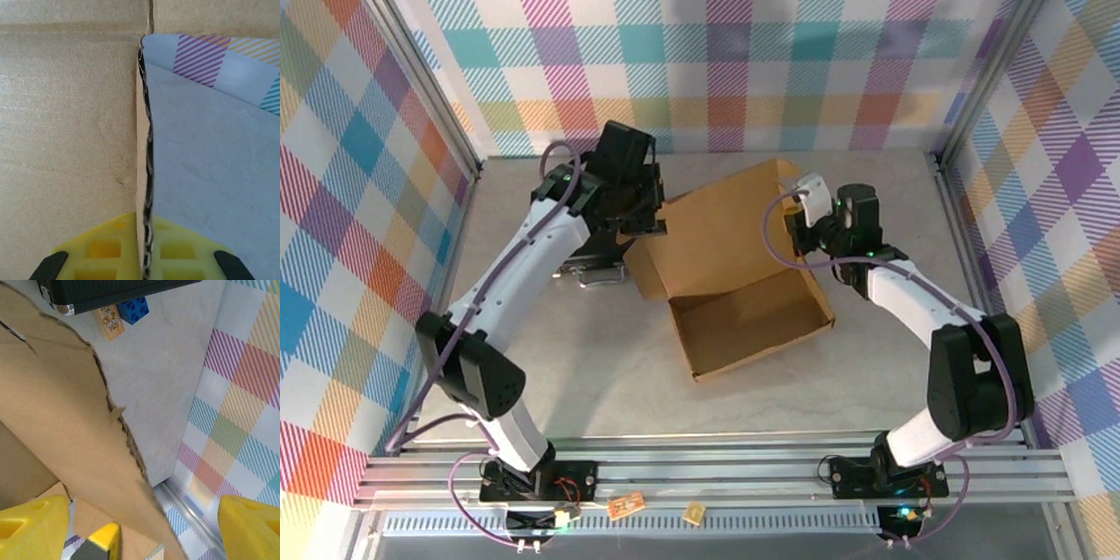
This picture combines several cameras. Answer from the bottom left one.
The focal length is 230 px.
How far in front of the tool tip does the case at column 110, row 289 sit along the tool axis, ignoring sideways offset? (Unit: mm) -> 198mm
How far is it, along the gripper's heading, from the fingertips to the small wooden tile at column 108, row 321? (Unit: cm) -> 26.8cm
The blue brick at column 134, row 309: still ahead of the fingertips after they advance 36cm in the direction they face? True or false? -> false
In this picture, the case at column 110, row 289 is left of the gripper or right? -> left
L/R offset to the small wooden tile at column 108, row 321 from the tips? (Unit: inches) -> left 1.8in
